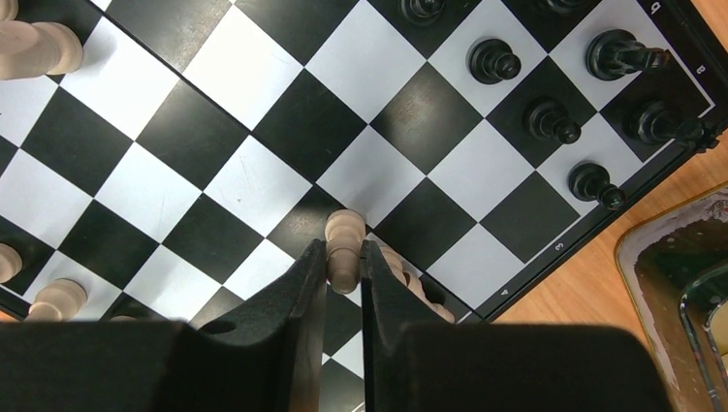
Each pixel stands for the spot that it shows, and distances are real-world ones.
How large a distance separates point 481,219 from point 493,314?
0.049m

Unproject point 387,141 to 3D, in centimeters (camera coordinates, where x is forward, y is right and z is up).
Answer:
(16.1, 0.9, 2.5)

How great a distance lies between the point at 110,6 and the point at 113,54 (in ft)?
0.052

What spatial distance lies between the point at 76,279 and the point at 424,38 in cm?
17.7

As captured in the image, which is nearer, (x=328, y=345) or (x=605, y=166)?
(x=605, y=166)

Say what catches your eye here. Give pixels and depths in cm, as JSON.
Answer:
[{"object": "cream pawn", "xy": [345, 225], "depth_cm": 15.8}, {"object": "board", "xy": [249, 173], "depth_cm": 16.4}]

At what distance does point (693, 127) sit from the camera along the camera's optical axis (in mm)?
137

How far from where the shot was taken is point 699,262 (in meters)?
0.165

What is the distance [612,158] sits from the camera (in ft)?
0.551

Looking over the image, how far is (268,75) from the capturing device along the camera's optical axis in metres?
0.150

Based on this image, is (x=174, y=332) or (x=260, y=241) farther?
(x=260, y=241)

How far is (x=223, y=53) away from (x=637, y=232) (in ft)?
0.646

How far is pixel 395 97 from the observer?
15.5cm

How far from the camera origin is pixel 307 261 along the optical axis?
117 mm

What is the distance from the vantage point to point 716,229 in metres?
0.173

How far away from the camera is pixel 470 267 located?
18.6 cm

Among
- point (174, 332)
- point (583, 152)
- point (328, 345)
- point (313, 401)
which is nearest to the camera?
point (174, 332)

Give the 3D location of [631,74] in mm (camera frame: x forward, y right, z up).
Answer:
(155, 101, 50)
